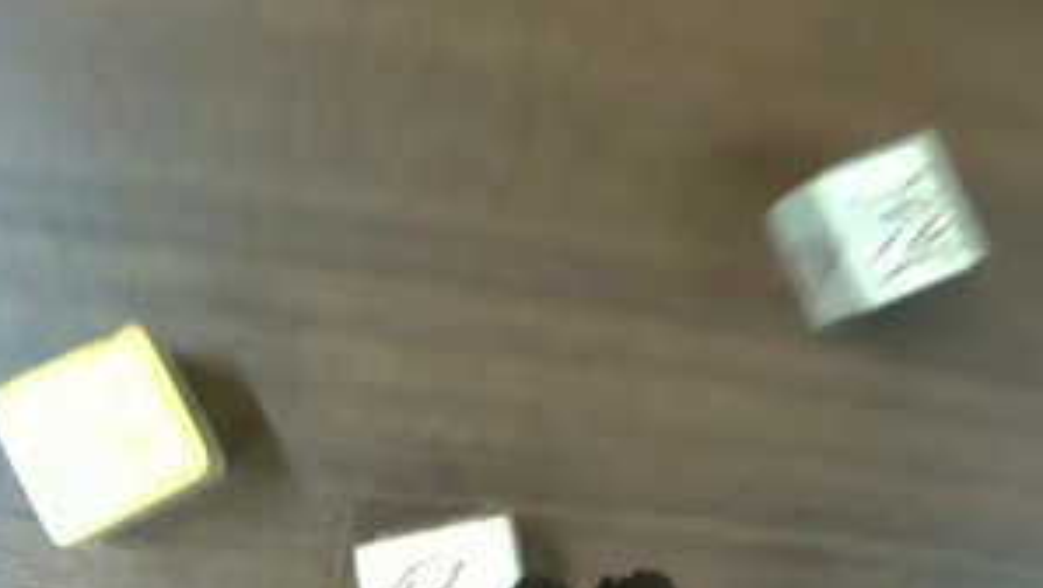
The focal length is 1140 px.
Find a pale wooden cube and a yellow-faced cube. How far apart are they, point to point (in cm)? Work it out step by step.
Pale wooden cube: pixel (439, 575), depth ≈ 20.9 cm
Yellow-faced cube: pixel (103, 435), depth ≈ 20.3 cm
Offset across the image ≈ 6.5 cm
Depth offset = 20.9 - 20.3 = 0.6 cm
Total distance = sqrt(offset across the image^2 + depth offset^2) = sqrt(6.5^2 + 0.6^2) = 6.5 cm
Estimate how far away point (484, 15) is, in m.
0.27
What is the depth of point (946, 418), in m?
0.27
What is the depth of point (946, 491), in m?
0.26
